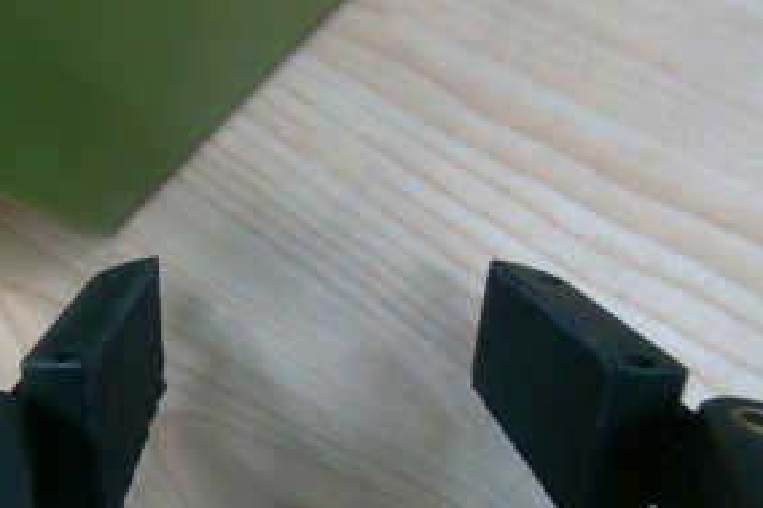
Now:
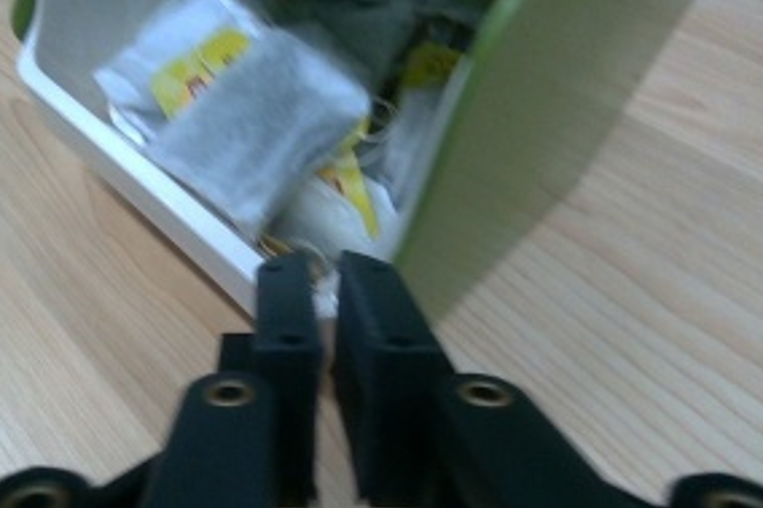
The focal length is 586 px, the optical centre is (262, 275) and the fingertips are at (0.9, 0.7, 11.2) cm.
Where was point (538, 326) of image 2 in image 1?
[313, 156]
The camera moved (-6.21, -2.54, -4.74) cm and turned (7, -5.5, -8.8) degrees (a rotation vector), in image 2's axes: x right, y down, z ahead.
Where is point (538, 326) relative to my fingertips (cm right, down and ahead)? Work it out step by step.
In image 1: (313, 156)
Lens distortion: small
Corrected for the turn = (313, 156) rotated by (-7, 5.5, 8.8) degrees = (381, 241)
Shift in x = 381 − 538 = -157 px
Pixels from centre = 381 − 262 = 119 px
Depth = (focal length × move right − pixels from centre × move ahead) / shift = (586 × (-6.21) − 119 × (-4.74)) / (-157) = (-3639.06 − (-564.06)) / (-157) = -3075 / (-157) = 19.6 cm
Right of the camera = (x − centre x) × depth / focal length = (538 − 262) × 19.6 / 586 = 9.2 cm
Down from the camera = (y − centre y) × depth / focal length = (326 − 275) × 19.6 / 586 = 1.7 cm
Offset = (right, down, depth) − fingertips = (9.2, 1.7, 19.6) − (0.9, 0.7, 11.2) = (8.3, 1.0, 8.4) cm
Would the fingertips close on that exact spot? no
